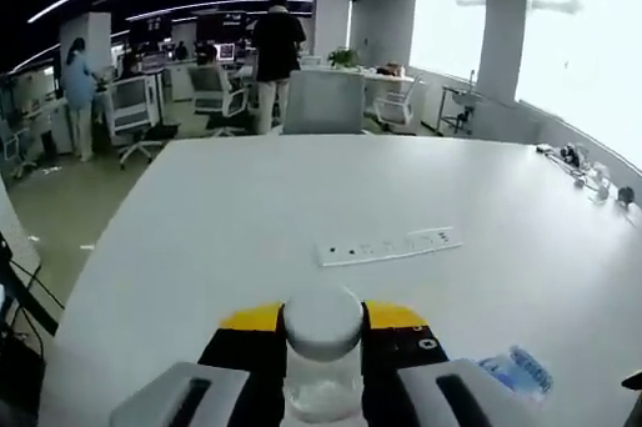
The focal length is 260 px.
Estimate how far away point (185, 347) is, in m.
0.26
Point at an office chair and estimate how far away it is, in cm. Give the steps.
Position in the image: (324, 101)
Edges: (287, 102), (362, 102)
Apparent span = 362 − 287 = 75 px
Real span ≈ 45.1 cm
Distance from the camera = focal length × real span ÷ apparent span = 260 × 45.1 ÷ 75 = 156.3 cm
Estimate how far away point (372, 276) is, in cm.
40.2
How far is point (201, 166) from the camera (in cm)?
68.8
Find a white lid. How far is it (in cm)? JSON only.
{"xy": [321, 353], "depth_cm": 8.9}
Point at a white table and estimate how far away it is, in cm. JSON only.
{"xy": [240, 215], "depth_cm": 51.5}
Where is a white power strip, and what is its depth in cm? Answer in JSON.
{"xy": [389, 247], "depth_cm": 46.0}
